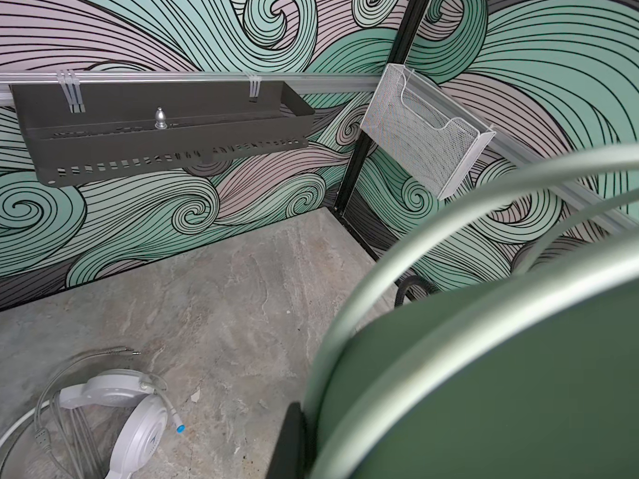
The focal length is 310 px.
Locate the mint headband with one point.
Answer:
[547,387]

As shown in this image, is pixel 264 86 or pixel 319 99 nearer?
pixel 264 86

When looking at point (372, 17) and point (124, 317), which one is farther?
point (372, 17)

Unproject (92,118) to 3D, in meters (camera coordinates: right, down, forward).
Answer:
(-0.330, -0.165, 0.443)

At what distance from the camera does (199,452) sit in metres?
0.509

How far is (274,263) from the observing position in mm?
811

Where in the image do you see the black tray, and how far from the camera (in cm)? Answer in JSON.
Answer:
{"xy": [159, 145], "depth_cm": 40.8}

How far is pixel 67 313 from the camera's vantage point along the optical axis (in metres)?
0.592

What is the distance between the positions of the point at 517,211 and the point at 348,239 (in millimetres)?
434

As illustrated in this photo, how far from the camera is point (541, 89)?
23.17 inches

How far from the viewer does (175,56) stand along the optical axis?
49.6 centimetres

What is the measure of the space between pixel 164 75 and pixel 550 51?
659 mm

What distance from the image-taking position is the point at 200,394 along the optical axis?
56.5 centimetres

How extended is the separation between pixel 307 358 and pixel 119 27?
62.2 cm

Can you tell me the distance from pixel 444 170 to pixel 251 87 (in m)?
0.418

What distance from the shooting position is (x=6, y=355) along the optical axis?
52.1cm

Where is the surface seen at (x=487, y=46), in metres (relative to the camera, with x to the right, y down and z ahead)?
(0.334, -0.361, 0.636)

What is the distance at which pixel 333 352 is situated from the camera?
8.4cm

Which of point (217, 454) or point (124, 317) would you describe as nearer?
point (217, 454)

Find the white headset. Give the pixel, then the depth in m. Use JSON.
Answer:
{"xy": [139, 435], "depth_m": 0.426}
